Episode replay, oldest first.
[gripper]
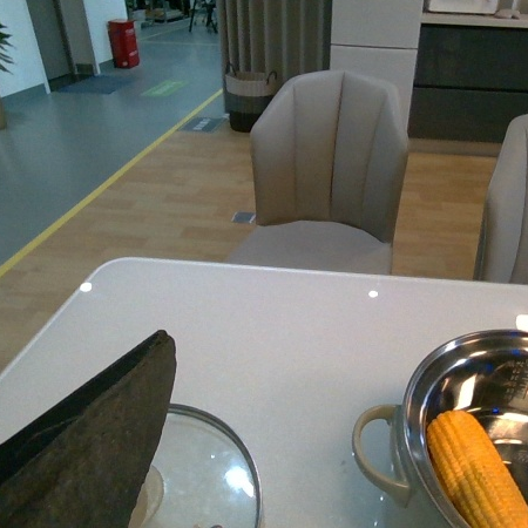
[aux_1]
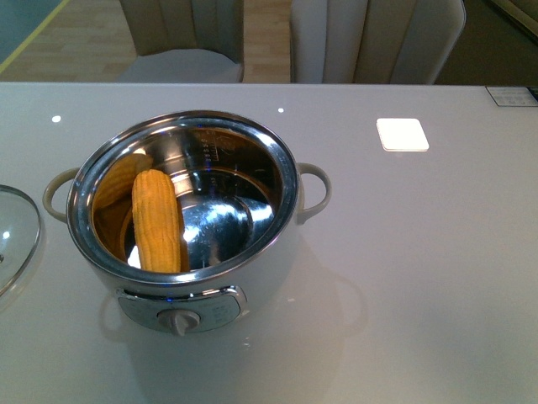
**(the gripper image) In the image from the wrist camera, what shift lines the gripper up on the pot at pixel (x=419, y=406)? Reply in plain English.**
I'd say 2.7 inches to the right and 8.8 inches down.

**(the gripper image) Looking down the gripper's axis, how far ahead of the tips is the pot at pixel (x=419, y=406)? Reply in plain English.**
I'd say 7.3 inches.

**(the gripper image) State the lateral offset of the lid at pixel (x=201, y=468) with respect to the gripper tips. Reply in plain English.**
My estimate is 5.0 inches to the left.

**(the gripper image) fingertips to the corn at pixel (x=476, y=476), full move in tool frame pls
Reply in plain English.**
To get to the corn at pixel (x=476, y=476): 4.1 inches to the right, 9.5 inches down and 5.3 inches forward.

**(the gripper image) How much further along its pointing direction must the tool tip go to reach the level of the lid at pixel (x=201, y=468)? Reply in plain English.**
Approx. 8.3 inches.

